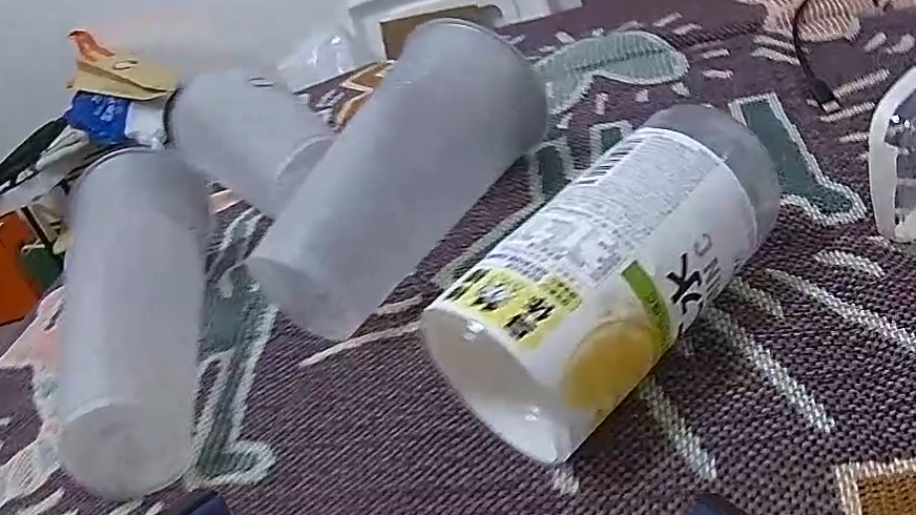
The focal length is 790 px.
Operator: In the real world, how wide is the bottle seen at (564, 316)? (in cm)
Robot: around 5.7 cm
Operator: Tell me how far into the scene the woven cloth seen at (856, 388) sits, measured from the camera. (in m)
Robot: around 0.215 m
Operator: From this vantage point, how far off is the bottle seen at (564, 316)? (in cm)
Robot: around 21.0 cm
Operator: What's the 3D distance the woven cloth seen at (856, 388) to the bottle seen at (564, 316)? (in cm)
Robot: around 9.5 cm
